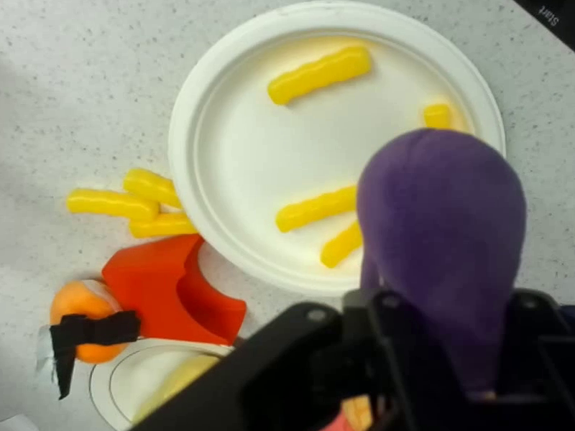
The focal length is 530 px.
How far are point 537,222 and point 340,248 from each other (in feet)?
0.382

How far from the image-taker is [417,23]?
0.788 feet

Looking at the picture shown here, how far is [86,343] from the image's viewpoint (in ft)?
1.099

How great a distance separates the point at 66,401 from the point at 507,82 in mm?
423

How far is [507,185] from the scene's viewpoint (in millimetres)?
130

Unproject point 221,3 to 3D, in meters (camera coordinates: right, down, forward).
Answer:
(-0.031, -0.101, 0.254)

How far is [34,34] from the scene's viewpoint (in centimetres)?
27.6

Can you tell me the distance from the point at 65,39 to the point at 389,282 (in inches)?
8.83

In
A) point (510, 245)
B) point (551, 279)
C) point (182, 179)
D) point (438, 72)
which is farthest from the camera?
point (551, 279)

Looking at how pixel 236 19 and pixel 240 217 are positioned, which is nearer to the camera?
pixel 236 19

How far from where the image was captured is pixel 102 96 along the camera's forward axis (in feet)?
0.956

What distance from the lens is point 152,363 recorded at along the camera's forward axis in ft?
1.332

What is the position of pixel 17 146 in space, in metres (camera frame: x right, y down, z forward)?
(-0.155, -0.040, 0.317)

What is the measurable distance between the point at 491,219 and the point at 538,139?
0.171 meters

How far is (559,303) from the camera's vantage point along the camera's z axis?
13.08 inches

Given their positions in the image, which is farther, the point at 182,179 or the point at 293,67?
the point at 182,179

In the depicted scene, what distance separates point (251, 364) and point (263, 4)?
7.71 inches

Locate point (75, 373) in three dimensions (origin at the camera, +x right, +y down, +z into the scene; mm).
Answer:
(-168, 127, 436)

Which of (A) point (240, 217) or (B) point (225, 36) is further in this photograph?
(A) point (240, 217)

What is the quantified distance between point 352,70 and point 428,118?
0.046 m

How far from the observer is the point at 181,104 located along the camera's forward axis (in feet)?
0.894

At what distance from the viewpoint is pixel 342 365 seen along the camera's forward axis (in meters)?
0.119

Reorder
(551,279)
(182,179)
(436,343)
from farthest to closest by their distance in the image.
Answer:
(551,279) → (182,179) → (436,343)
